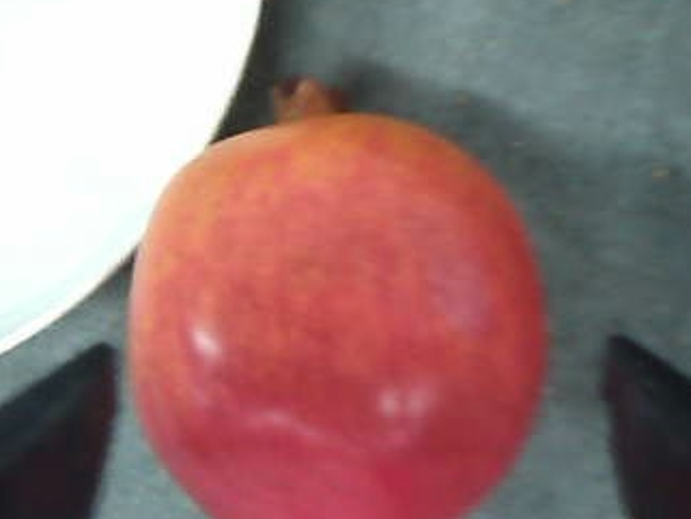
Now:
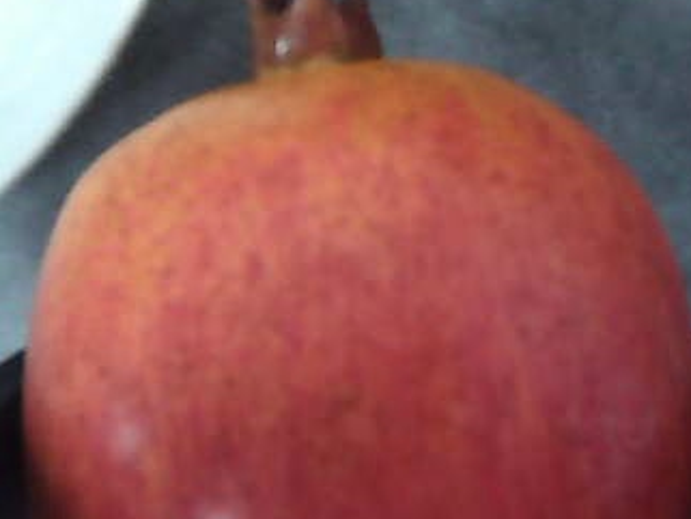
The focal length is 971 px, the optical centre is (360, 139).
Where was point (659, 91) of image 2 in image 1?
[565, 224]
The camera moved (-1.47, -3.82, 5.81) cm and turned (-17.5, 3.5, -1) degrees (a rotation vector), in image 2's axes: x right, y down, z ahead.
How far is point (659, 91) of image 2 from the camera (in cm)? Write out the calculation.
In image 1: (565, 224)
Lens distortion: small
Without the rotation = (565, 224) rotated by (17.5, -3.5, 1) degrees = (508, -72)
Parallax in y = -72 - 91 = -163 px
Pixels from centre = -72 - 139 = -211 px
Depth = (focal length * move down - pixels from centre * move ahead) / parallax = (971 * (-3.82) - (-211) * 5.81) / (-163) = (-3709.22 - (-1225.91)) / (-163) = -2483.31 / (-163) = 15.2 cm
